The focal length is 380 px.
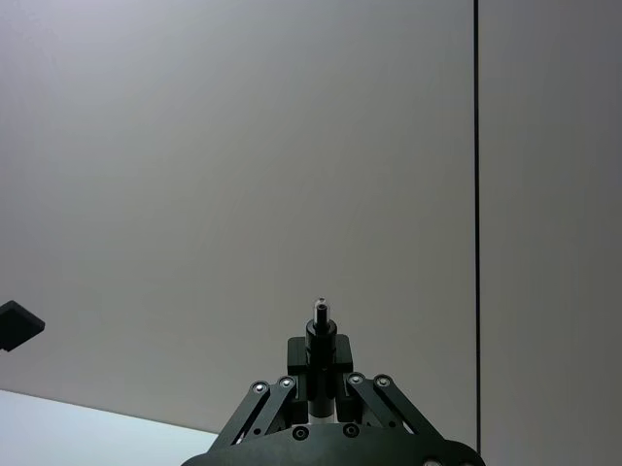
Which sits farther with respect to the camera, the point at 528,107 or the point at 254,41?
the point at 254,41

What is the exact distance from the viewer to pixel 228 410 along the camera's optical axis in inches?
22.62

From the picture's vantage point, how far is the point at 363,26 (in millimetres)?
399

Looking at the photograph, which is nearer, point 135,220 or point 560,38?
point 560,38

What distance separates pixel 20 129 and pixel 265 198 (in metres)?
0.44

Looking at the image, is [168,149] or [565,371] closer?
[565,371]

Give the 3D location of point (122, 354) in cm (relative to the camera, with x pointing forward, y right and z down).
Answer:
(62.8, -30.7, 20.1)

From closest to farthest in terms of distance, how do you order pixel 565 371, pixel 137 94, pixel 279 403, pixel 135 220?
1. pixel 279 403
2. pixel 565 371
3. pixel 137 94
4. pixel 135 220

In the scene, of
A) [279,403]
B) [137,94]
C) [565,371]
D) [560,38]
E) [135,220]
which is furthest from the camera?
[135,220]

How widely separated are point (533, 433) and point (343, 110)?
0.42 metres

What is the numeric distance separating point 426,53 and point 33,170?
0.61 metres

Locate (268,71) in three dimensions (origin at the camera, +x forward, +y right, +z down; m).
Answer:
(0.446, -0.047, -0.190)

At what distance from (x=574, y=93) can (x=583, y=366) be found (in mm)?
272

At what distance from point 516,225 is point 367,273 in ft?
0.55

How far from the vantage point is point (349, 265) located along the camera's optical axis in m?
0.46

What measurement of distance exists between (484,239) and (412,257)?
0.254ft

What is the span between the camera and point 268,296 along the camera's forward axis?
51.0cm

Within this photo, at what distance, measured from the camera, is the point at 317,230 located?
18.37 inches

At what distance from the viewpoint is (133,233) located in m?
0.57

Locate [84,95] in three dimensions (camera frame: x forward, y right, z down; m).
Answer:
(0.548, -0.324, -0.199)

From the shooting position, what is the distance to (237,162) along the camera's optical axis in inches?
19.09

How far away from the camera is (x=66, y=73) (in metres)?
0.55

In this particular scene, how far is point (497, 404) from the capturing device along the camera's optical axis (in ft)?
1.42
